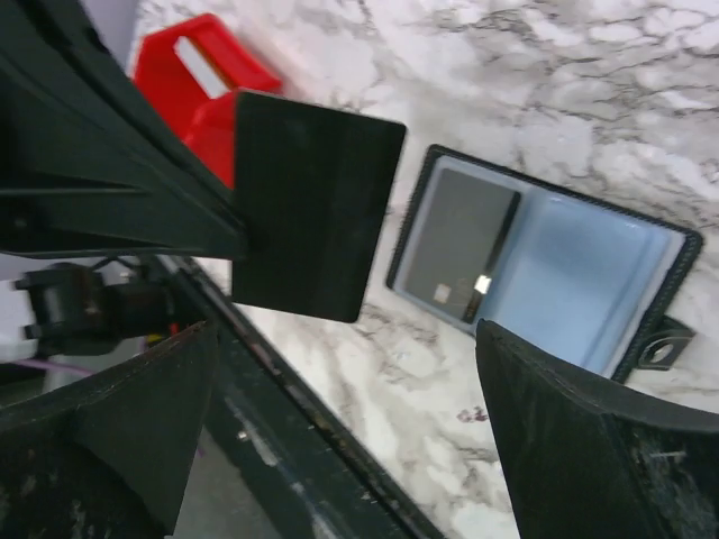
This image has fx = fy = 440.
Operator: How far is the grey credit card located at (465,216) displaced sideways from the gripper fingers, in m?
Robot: Right 0.069 meters
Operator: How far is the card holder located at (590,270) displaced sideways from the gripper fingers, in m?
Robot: Right 0.125 meters
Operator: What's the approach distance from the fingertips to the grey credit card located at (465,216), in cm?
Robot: ~11.8 centimeters
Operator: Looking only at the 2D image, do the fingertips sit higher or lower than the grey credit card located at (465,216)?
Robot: Lower
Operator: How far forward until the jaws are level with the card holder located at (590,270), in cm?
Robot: ~6.7 centimeters
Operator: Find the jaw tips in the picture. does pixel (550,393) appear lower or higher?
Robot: Lower
